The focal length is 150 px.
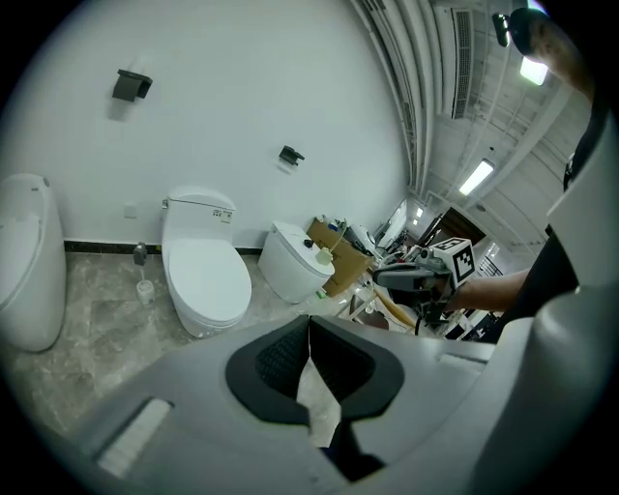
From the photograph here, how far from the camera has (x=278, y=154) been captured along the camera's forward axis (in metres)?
1.056

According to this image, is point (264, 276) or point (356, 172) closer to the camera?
point (264, 276)

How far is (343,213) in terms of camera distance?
7.602 feet

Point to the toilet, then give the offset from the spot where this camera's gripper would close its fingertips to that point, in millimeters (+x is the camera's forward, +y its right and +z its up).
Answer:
(203, 275), offset (430, -458, -76)

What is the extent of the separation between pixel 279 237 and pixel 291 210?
444mm

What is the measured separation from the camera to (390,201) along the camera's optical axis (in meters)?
3.459

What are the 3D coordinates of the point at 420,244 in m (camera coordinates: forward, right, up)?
(4.297, 3.811, 0.024)

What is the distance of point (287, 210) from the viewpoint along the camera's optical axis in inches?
60.14

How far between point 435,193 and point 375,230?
2.016 meters

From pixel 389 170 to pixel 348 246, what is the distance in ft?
6.475

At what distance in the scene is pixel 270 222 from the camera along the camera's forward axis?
1483mm

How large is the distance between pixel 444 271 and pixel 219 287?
721mm

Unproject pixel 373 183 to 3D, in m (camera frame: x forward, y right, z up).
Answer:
(2.332, 1.140, 1.086)

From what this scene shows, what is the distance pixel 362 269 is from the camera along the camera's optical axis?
5.742 feet

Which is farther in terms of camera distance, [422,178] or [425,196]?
[425,196]

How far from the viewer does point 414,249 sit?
415.7 centimetres

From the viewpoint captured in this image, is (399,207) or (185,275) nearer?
(185,275)

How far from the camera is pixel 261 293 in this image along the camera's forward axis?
1226 millimetres
